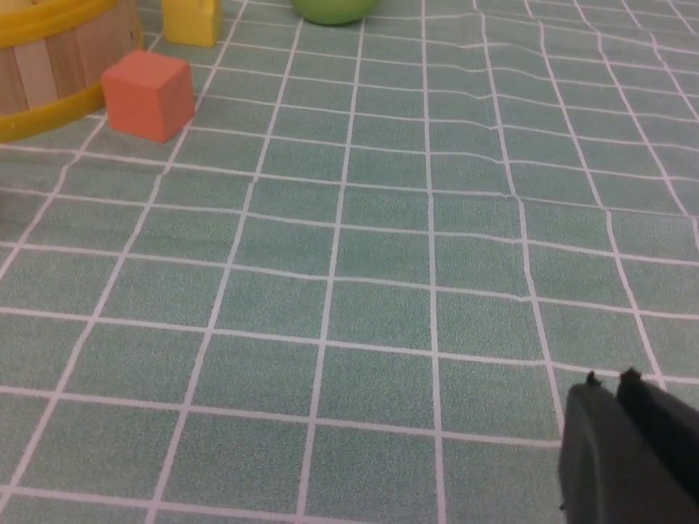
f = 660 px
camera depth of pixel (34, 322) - 28.6 centimeters
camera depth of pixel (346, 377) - 25.8 centimeters
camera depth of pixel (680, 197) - 34.9 centimeters
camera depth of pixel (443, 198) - 35.1 centimeters
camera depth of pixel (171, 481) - 22.5 centimeters
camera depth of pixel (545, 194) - 35.2 centimeters
